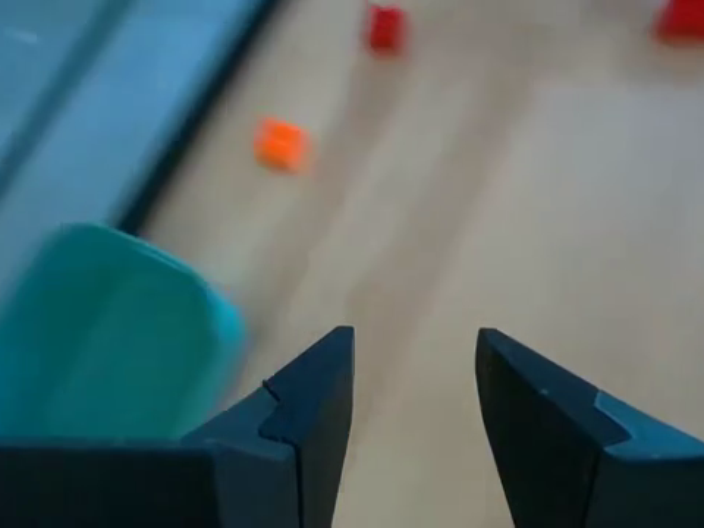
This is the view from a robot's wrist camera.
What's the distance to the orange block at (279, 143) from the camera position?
It's 38.9 cm away.

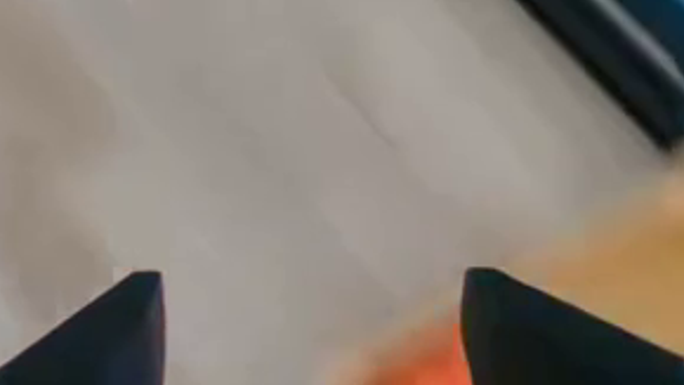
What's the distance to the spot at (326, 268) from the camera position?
It's 36.9 cm away.

